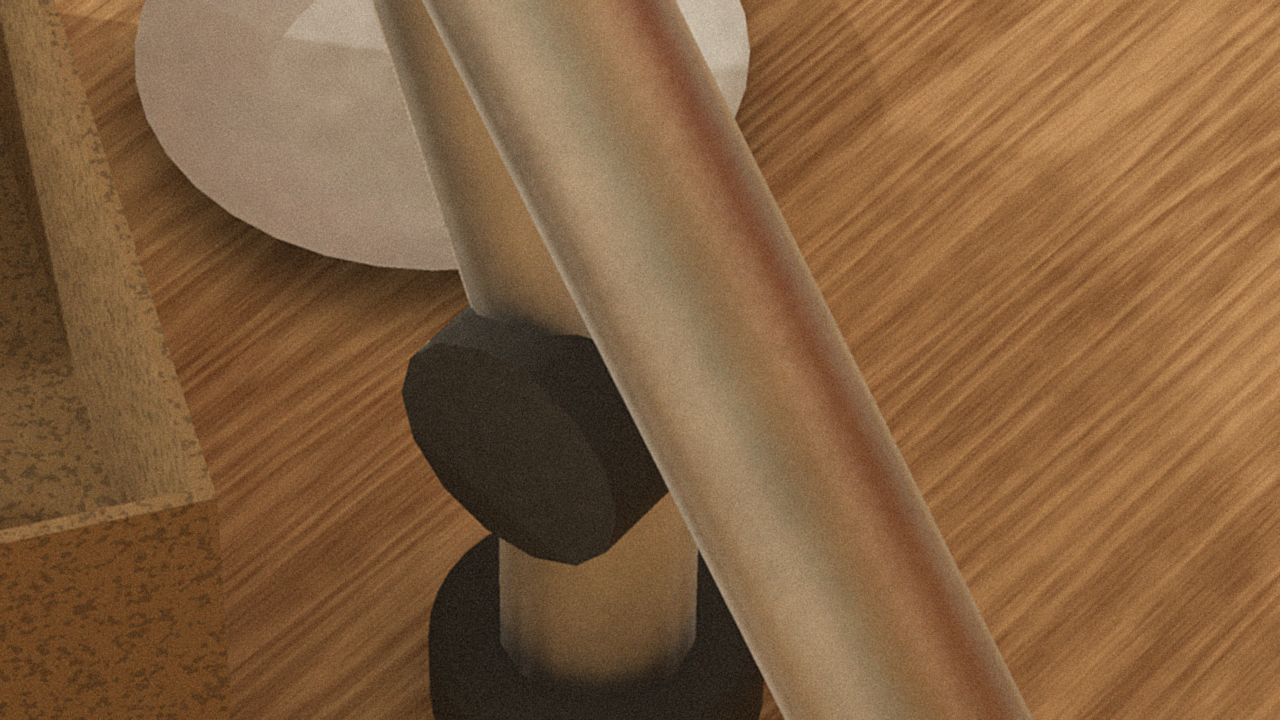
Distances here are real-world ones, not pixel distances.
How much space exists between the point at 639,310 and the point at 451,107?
9.4 centimetres

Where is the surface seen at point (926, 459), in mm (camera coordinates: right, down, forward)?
(95, 33, 1838)

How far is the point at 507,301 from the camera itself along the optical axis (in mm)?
1608

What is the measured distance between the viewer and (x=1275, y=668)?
1.779 m

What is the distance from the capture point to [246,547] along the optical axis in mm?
1808

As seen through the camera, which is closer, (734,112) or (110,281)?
(110,281)

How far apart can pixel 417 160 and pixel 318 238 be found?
6.3 cm

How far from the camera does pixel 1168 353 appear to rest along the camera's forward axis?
1871 millimetres

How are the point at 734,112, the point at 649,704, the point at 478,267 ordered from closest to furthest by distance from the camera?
the point at 478,267
the point at 649,704
the point at 734,112

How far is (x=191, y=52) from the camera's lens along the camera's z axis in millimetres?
1943

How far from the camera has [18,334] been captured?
186.7cm

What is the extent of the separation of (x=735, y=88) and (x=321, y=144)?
14.5 centimetres

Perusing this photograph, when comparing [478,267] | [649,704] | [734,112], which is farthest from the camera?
[734,112]

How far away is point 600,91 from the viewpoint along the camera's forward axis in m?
1.503

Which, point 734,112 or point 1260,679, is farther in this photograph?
point 734,112

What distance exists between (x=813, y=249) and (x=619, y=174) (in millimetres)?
402

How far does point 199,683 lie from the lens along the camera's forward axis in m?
1.655

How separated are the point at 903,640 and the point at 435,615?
0.850ft

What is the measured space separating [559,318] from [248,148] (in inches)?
13.26

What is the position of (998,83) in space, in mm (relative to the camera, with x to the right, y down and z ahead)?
(127, -98, 1958)

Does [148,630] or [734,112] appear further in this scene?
[734,112]

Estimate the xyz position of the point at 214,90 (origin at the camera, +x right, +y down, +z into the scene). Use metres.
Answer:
(-0.149, -0.094, 1.935)

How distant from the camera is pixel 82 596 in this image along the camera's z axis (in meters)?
1.611
